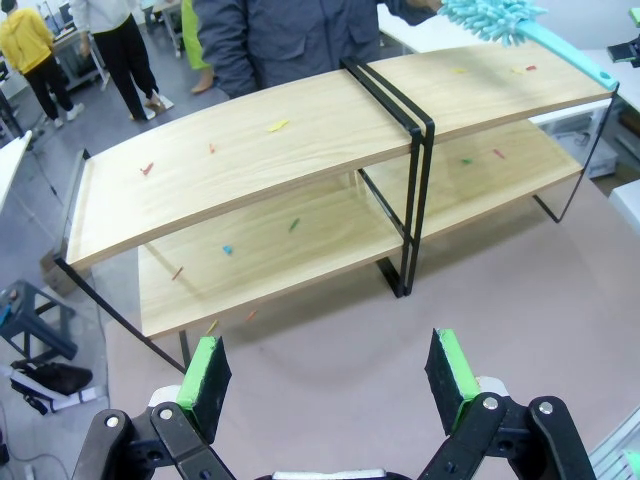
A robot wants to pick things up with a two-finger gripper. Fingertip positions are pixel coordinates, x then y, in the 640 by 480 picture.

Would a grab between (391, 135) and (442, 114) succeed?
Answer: No

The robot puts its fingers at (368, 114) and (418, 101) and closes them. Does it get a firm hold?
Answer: Yes

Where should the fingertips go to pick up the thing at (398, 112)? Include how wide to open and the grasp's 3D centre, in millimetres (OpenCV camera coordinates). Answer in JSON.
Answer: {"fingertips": [[364, 106], [412, 98]], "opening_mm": 62, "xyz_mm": [82, -171, 405]}

